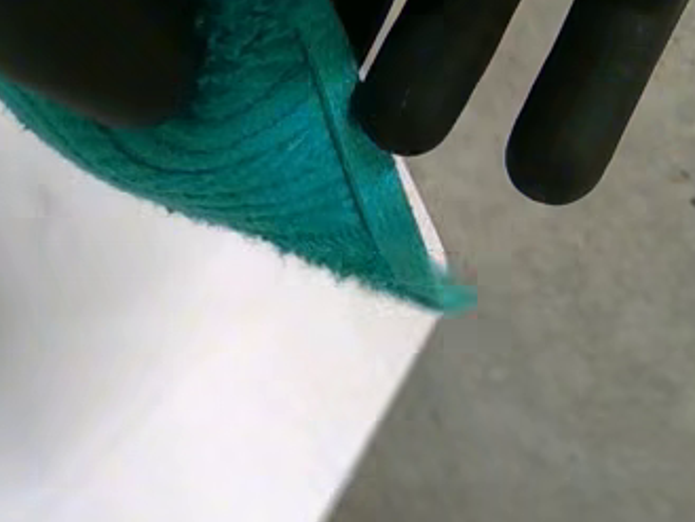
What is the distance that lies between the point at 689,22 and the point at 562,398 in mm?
349

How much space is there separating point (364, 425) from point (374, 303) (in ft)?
0.31

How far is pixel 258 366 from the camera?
47.6cm

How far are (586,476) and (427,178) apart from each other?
0.32 m

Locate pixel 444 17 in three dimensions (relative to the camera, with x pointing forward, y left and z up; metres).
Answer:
(0.122, -0.014, 0.036)

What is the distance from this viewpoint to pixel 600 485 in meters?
0.80

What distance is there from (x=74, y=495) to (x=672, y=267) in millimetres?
511

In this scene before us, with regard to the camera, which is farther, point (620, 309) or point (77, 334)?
point (620, 309)

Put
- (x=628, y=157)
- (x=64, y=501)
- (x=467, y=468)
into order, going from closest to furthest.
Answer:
(x=64, y=501)
(x=628, y=157)
(x=467, y=468)

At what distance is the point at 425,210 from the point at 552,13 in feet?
0.67

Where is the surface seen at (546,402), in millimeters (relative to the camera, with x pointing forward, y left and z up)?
(786, -180, -127)

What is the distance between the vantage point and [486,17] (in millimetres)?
124

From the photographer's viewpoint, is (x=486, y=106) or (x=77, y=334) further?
(x=486, y=106)

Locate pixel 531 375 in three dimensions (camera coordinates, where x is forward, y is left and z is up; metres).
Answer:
(0.779, -0.166, -0.102)

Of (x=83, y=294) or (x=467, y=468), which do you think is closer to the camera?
(x=83, y=294)

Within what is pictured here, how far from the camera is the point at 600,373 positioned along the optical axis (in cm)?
75.2

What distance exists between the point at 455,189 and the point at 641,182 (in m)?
0.15

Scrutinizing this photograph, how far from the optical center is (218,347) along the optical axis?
0.45 m

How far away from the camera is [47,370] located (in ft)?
1.16

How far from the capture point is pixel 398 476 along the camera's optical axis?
0.89 meters

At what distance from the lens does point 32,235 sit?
0.36 m

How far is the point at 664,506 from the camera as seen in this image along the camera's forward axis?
787 millimetres

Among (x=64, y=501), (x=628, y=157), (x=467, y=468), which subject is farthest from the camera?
(x=467, y=468)
